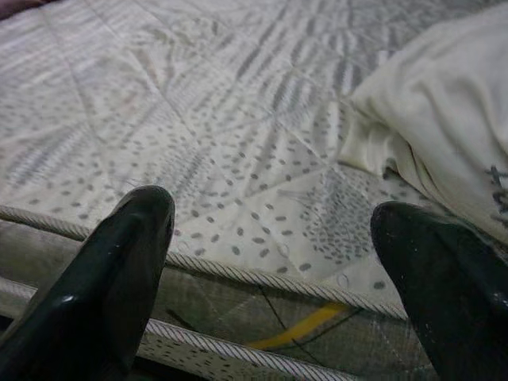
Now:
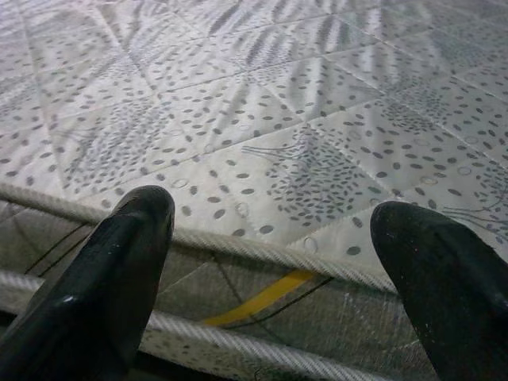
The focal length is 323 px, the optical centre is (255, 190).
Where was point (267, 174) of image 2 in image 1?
[301, 216]
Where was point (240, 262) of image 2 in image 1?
[284, 295]
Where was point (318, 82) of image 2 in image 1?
[338, 127]
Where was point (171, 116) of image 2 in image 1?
[212, 161]
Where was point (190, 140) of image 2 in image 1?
[231, 184]
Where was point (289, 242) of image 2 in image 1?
[324, 278]
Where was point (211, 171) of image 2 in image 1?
[253, 214]
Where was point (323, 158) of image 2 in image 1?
[347, 201]
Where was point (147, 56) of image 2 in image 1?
[183, 102]
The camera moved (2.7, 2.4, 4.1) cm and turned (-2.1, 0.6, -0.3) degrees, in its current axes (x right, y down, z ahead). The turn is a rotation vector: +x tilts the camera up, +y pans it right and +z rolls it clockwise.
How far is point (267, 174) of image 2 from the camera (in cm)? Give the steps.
Same point in image 1: (301, 216)
Lens distortion: small
With the camera's turn undone = (301, 216) rotated by (2.1, -0.6, 0.3) degrees = (297, 204)
Parallax in x = 297 - 267 = 30 px
Pixels from centre = 297 - 255 = 42 px
Depth = (focal length * move right - pixels from centre * move ahead) / parallax = (323 * 2.7 - 42 * 4.1) / 30 = (872.1 - 172.2) / 30 = 699.9 / 30 = 23.3 cm
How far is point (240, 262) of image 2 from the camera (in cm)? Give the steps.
Same point in image 1: (284, 295)
Lens distortion: small
With the camera's turn undone = (284, 295) rotated by (2.1, -0.6, 0.3) degrees = (280, 282)
Parallax in x = 280 - 240 = 40 px
Pixels from centre = 280 - 255 = 25 px
Depth = (focal length * move right - pixels from centre * move ahead) / parallax = (323 * 2.7 - 25 * 4.1) / 40 = (872.1 - 102.5) / 40 = 769.6 / 40 = 19.2 cm
